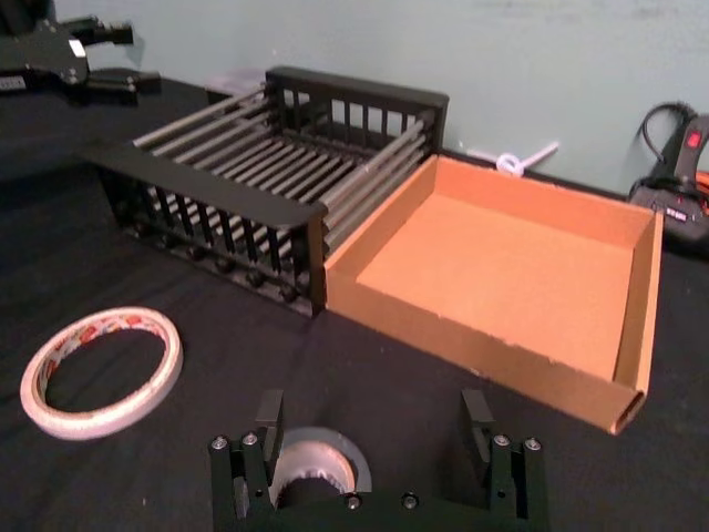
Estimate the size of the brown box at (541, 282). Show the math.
Physical size ≈ 20.3 cm
Edge pixels: (376, 211), (653, 331)
Size in the image = √((653 − 376)² + (331 − 211)²) = 302 px
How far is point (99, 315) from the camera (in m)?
0.31
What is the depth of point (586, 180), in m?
0.47
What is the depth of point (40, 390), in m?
0.26
